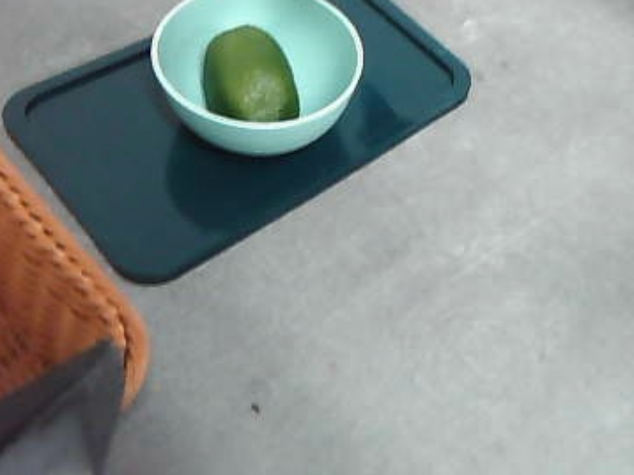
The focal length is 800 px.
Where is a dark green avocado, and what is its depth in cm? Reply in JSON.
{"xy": [254, 71], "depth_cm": 46.8}
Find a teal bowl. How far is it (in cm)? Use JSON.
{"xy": [337, 61], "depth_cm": 50.0}
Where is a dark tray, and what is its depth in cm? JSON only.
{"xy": [394, 94], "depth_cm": 54.0}
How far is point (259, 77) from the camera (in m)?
0.467
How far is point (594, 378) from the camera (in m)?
0.432
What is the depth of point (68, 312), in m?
0.365
